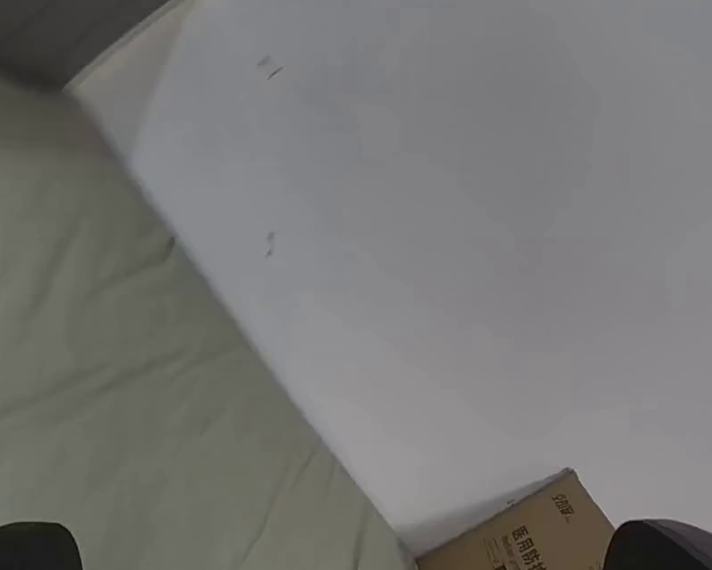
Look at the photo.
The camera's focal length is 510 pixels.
The image puts pixel [53, 281] at a depth of 517 millimetres.
The camera is separated from pixel [126, 325] by 623 millimetres.
The distance from the camera to pixel [25, 16] is 656 millimetres.
